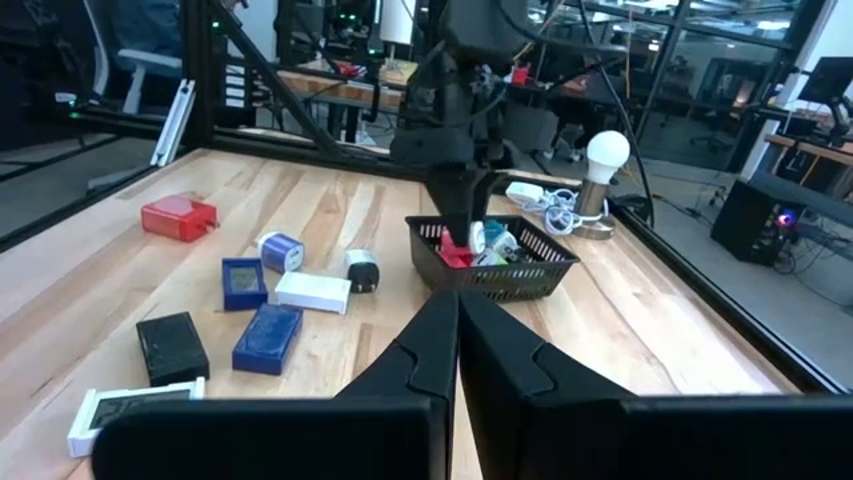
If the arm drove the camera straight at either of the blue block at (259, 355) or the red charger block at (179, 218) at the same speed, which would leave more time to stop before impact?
The red charger block.
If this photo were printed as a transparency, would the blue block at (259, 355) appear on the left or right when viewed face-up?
Left.
